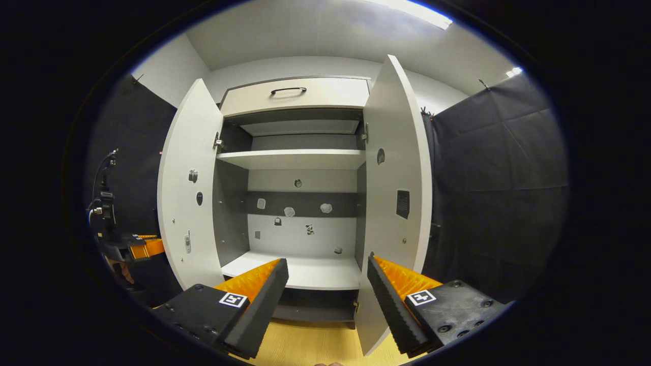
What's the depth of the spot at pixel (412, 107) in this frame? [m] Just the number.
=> 0.177
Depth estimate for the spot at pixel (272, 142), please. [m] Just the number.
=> 0.802
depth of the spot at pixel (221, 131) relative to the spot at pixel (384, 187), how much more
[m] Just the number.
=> 0.177
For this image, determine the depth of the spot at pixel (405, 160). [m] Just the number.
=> 0.215
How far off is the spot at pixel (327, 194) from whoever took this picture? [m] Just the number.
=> 0.800
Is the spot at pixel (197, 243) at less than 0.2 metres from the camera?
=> no
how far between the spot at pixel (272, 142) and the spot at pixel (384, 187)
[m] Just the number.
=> 0.688
